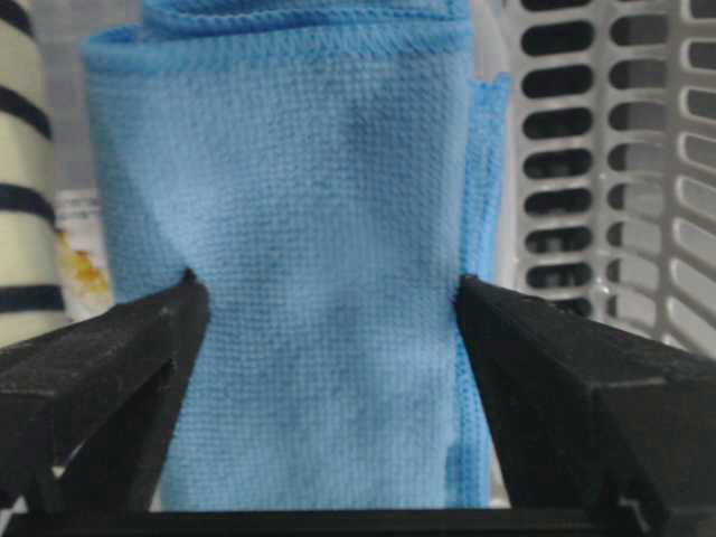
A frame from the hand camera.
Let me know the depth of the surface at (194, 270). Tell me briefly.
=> 15.4 centimetres, roughly.
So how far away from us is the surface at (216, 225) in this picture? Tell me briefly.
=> Estimated at 15.3 centimetres.
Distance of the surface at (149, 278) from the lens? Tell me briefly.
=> Maybe 15.4 centimetres.
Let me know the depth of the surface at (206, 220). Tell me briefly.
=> Maybe 15.3 centimetres.
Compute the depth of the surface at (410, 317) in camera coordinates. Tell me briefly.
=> The camera is 15.6 centimetres from the surface at (410, 317).
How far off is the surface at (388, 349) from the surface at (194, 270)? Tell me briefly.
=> They're about 4.6 centimetres apart.
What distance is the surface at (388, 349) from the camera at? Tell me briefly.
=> Depth: 15.7 centimetres.
